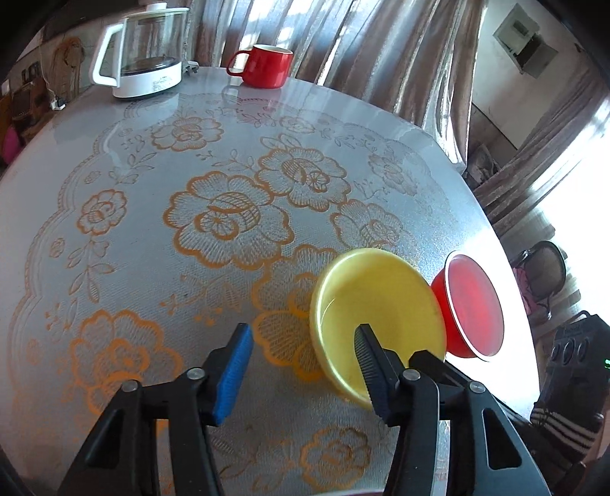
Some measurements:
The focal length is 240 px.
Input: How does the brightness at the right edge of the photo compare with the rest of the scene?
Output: The right edge is much brighter and looks washed out by strong light.
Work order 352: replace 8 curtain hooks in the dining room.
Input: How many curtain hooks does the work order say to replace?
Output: The work order says to replace 8 curtain hooks.
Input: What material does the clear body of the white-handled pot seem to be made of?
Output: Glass
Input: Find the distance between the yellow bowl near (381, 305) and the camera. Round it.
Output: ~7 inches.
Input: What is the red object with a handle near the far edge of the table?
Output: A mug
